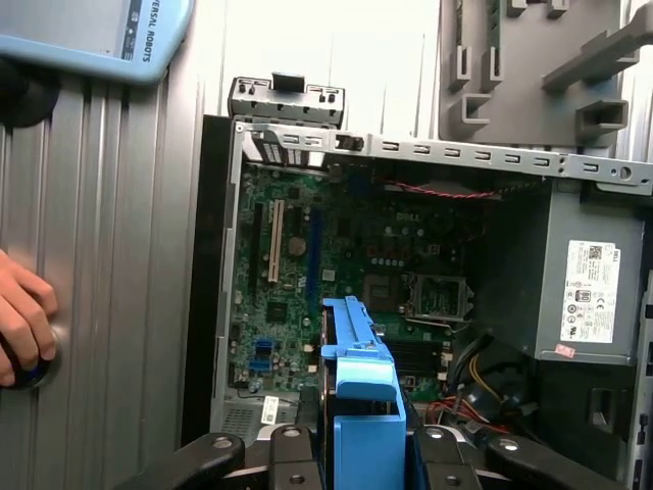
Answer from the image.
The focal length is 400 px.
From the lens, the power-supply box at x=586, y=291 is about 30.6 centimeters away.
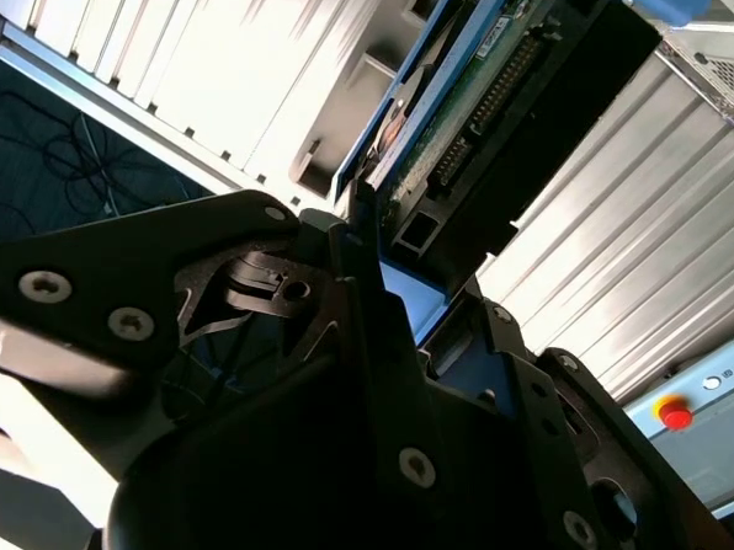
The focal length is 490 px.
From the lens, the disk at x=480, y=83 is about 12.0 centimeters away.
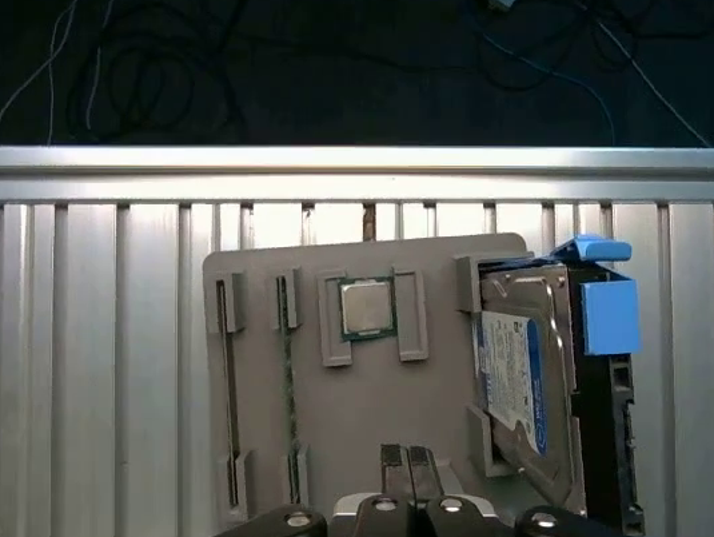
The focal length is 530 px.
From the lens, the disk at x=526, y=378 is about 23.4 centimeters away.
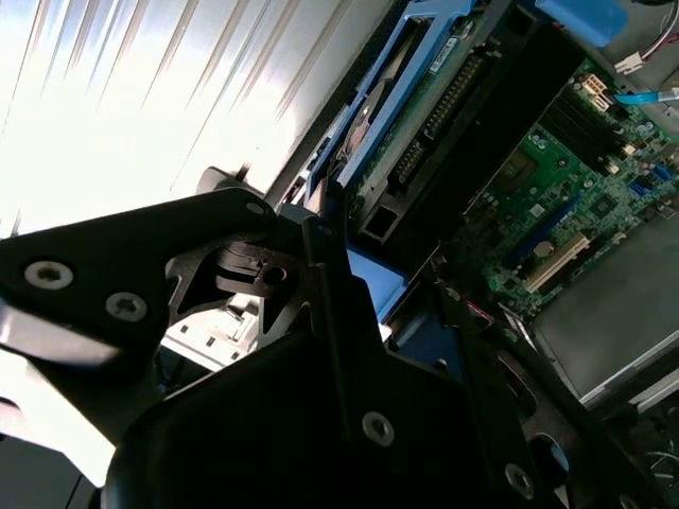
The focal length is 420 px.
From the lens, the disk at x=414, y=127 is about 12.6 centimeters away.
